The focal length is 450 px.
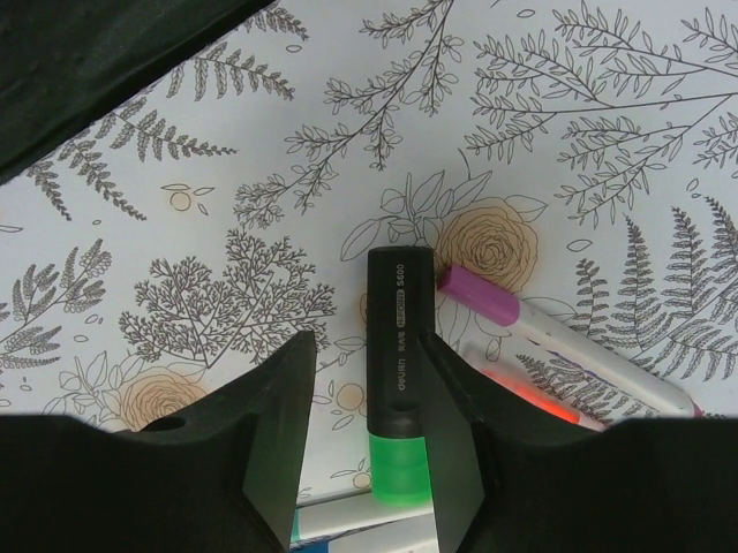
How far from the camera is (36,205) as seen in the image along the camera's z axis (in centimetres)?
16.6

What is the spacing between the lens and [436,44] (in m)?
0.154

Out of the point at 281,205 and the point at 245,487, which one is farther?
the point at 281,205

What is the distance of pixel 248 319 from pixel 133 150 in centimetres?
7.5

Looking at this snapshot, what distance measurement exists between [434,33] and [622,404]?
16.6cm

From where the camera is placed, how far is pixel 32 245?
17.0 cm

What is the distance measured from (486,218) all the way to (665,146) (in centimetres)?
7.0

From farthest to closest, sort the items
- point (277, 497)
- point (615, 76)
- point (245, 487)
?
point (615, 76)
point (277, 497)
point (245, 487)

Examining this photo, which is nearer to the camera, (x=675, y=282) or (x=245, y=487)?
(x=245, y=487)

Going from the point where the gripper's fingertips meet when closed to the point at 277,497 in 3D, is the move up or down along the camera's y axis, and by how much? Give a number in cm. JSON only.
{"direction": "down", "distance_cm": 2.4}

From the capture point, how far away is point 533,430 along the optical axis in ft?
0.224

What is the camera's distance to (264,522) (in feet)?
0.263

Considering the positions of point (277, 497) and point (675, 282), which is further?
point (675, 282)

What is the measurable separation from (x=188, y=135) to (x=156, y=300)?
6.4 cm

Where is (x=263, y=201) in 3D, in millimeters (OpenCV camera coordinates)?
(-39, -30, 167)

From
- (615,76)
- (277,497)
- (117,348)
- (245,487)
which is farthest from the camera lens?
(117,348)

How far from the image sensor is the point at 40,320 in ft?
0.582

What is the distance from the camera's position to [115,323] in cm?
17.8

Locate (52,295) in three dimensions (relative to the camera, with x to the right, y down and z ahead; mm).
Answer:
(-124, 5, 175)

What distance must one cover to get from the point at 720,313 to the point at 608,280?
0.050m

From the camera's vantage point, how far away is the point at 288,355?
0.114 metres

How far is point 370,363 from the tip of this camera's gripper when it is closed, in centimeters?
2.6

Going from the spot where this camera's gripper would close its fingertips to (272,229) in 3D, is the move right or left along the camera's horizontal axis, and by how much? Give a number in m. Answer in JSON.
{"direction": "left", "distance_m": 0.035}

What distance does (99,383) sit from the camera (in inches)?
7.27

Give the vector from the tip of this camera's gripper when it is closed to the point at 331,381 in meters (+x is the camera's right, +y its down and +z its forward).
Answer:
(-0.014, 0.022, 0.037)

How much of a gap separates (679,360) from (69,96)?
253mm

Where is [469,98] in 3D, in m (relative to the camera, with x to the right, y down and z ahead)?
(0.035, -0.065, 0.159)
